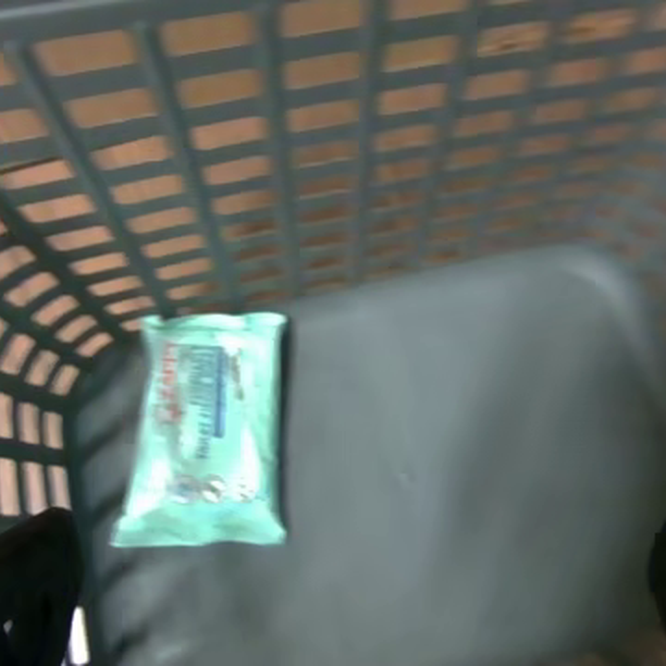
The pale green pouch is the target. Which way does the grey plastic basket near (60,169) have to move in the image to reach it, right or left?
right
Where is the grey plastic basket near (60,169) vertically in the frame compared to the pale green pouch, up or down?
up
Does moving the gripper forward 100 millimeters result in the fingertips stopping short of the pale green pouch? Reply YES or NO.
YES.
